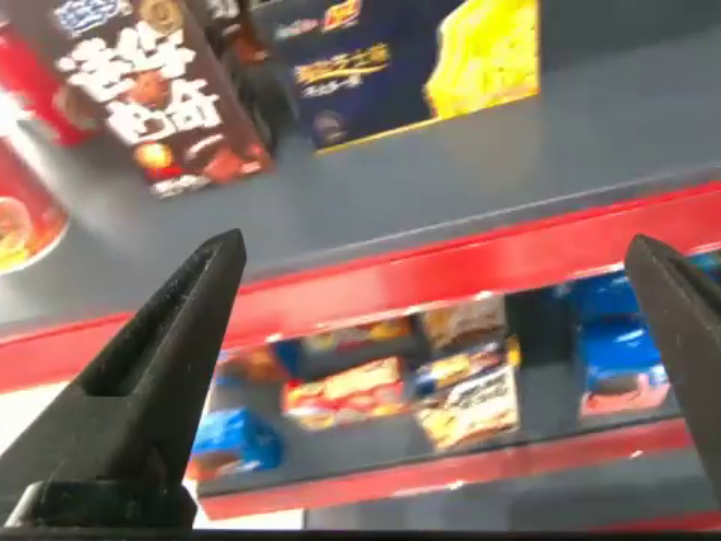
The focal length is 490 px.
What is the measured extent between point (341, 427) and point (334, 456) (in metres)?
0.03

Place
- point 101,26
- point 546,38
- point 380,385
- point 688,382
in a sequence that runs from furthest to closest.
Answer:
point 380,385 > point 546,38 > point 101,26 > point 688,382

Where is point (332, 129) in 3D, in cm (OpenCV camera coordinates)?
(-1.7, -8.9, 31.6)

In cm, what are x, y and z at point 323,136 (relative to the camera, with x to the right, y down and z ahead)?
(-2.3, -8.6, 31.9)

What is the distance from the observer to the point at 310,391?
555 millimetres

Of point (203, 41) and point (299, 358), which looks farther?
point (299, 358)

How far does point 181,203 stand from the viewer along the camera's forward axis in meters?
0.34

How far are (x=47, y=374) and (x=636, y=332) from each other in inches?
19.54

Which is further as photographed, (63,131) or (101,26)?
(63,131)

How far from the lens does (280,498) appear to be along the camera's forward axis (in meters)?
0.59

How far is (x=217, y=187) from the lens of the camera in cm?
34.0

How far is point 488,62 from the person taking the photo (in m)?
0.29

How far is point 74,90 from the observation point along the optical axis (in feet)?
0.92

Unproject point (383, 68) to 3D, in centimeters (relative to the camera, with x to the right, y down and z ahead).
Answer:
(1.4, -11.7, 28.8)

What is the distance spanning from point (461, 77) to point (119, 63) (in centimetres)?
19.0

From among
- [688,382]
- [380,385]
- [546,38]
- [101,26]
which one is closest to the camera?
[688,382]

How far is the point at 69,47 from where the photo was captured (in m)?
0.26

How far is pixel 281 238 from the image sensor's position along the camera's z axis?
0.974ft

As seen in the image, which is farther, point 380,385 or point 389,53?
point 380,385

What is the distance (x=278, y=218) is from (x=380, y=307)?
8.4 cm

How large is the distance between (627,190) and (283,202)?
20.0 centimetres

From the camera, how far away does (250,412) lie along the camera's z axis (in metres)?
0.56

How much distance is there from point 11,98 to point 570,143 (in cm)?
39.4
